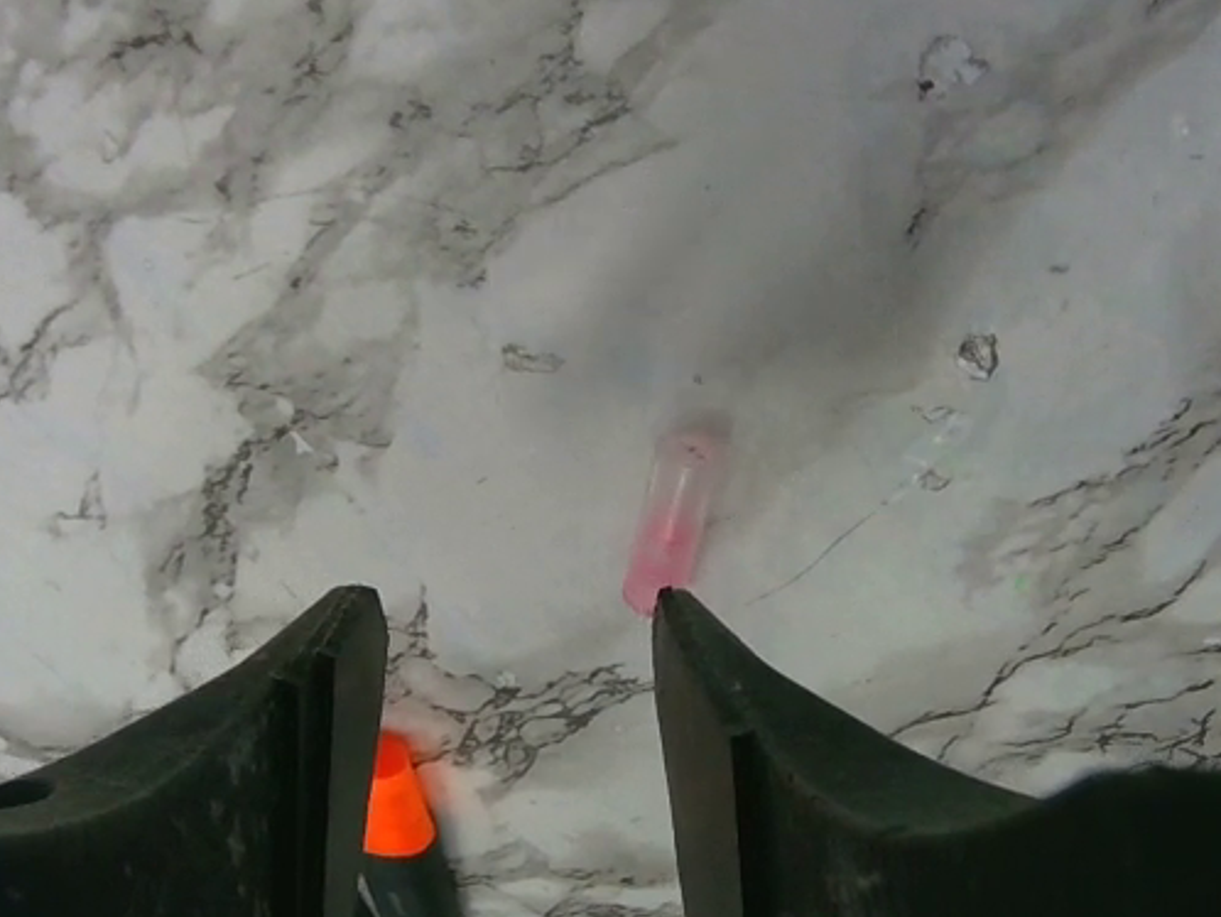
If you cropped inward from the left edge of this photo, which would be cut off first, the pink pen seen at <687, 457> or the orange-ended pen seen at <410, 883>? The orange-ended pen.
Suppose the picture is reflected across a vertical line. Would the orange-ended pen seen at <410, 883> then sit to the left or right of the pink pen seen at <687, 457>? Right.
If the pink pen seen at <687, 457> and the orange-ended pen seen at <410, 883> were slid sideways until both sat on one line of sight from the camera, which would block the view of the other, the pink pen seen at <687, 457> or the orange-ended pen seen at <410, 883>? The pink pen.
